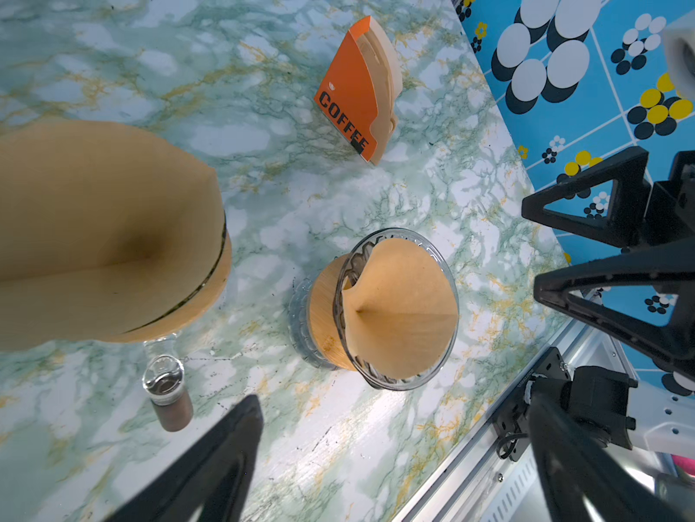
Input: Check if pixel [636, 159] is closer to camera than pixel [222, 358].
Output: Yes
Input: Identify whichever of pixel [81, 191] and pixel [145, 453] lies farther from the camera.
Output: Pixel [145, 453]
Input: Would you say pixel [588, 486] or pixel [400, 451] is farther from the camera?
Output: Pixel [400, 451]
Input: What's the distance from my viewpoint to pixel [580, 489]?
Output: 6.6cm
Input: How far is pixel [400, 451] from pixel [636, 159]?
Output: 36.9cm
Input: How much is the distance from pixel [588, 486] to pixel [222, 358]?
Output: 31.9cm
